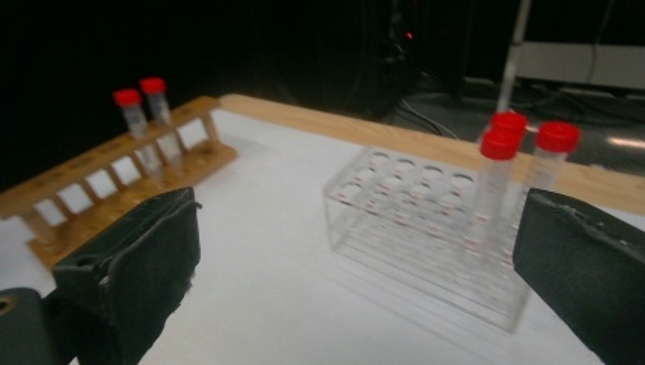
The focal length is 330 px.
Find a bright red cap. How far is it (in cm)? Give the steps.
Pixel: (501, 142)
Endpoints: (497, 160), (503, 131)
Size in pixels = sqrt((503 - 497)**2 + (160 - 131)**2) = 30 px
Real size ~ 1.8 cm
Distance = focal length * real size / size in pixels = 330 * 1.8 / 30 = 19.8 cm
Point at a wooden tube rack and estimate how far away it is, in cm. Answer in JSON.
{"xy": [60, 239], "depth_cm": 32.6}
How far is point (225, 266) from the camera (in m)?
0.308
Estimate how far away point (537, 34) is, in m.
1.618
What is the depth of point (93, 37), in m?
0.886
